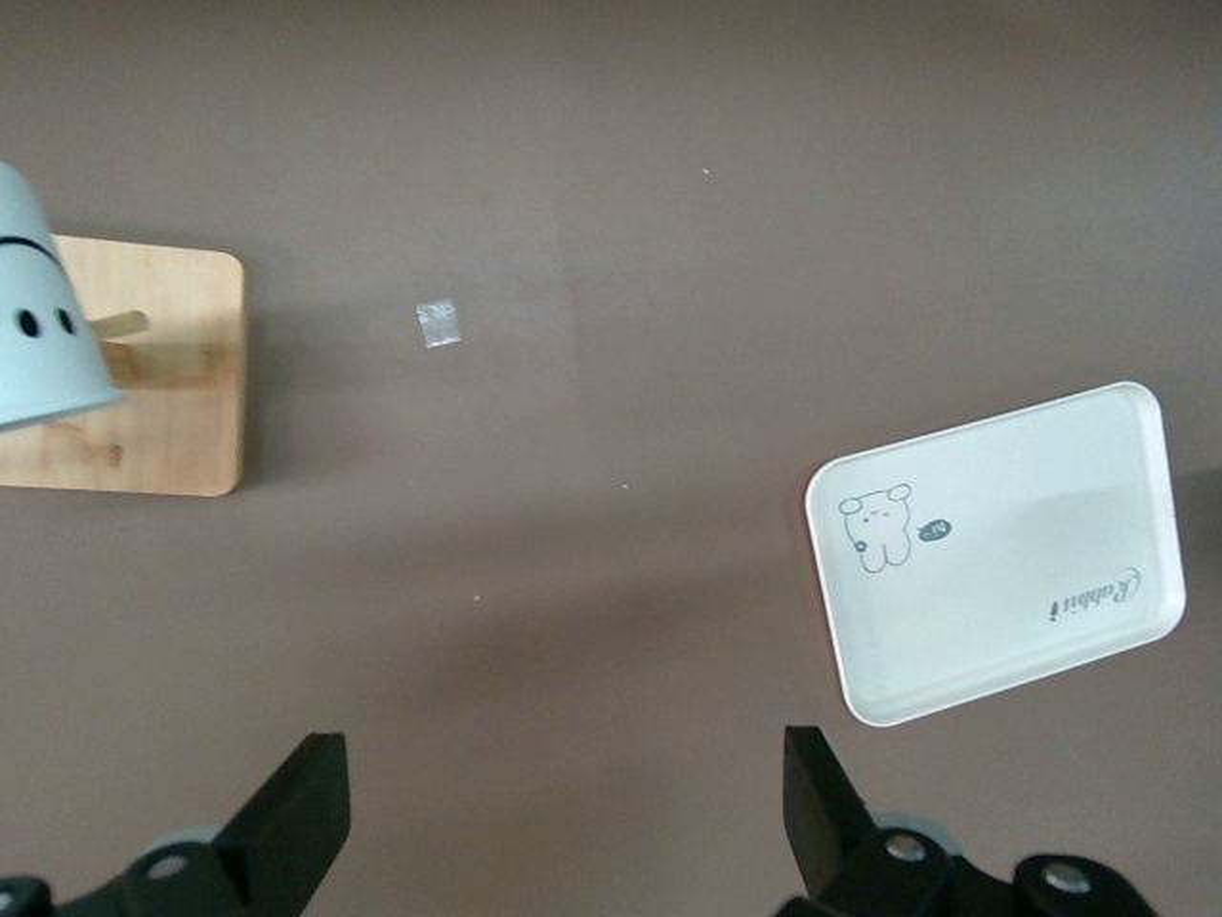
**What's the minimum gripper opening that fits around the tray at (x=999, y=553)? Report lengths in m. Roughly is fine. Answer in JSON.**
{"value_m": 0.22}

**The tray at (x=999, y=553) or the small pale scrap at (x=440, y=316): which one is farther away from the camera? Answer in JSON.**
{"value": "tray"}

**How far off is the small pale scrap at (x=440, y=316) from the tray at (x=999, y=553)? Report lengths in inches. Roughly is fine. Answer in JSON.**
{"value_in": 18}

